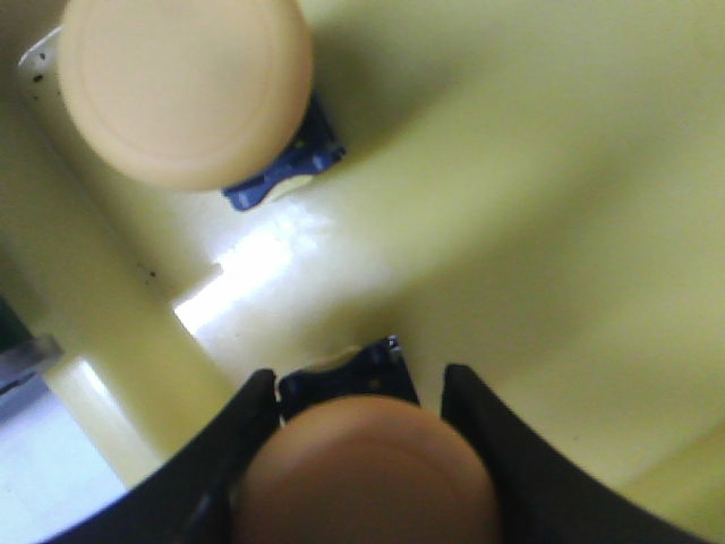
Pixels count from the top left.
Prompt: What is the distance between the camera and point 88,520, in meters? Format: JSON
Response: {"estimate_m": 0.066}

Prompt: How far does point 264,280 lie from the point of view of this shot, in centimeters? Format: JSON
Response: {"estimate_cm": 16.4}

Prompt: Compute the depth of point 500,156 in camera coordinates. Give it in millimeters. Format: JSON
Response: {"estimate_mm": 158}

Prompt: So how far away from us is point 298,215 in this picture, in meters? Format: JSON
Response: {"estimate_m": 0.162}

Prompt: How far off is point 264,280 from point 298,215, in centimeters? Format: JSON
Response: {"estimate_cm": 2.2}

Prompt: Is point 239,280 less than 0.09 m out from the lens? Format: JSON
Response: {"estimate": false}

